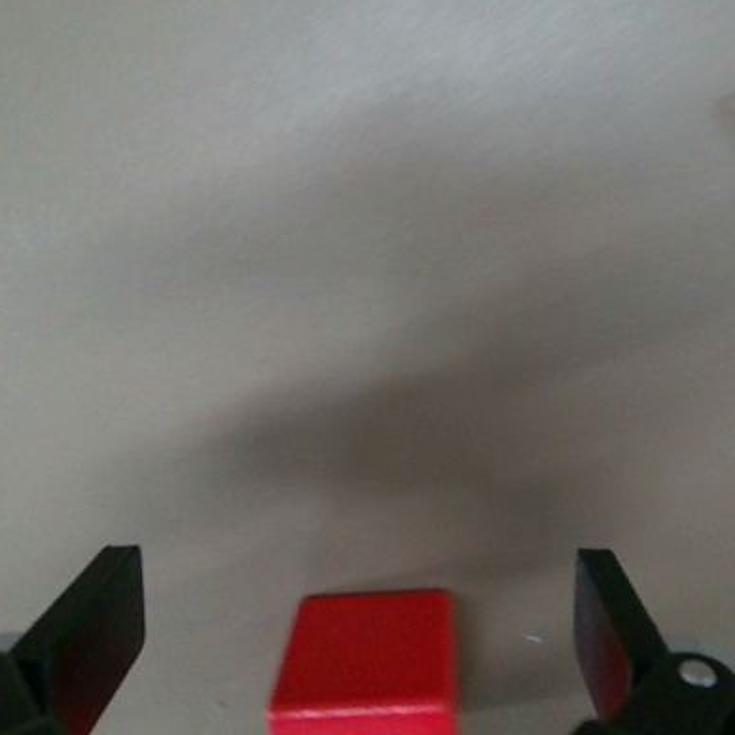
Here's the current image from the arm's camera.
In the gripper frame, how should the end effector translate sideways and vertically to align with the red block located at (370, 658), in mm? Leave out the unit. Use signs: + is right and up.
(-1, -49)
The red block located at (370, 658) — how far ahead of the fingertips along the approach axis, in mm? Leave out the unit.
44
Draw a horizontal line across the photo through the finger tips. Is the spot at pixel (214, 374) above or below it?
above
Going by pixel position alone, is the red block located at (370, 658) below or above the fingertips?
below
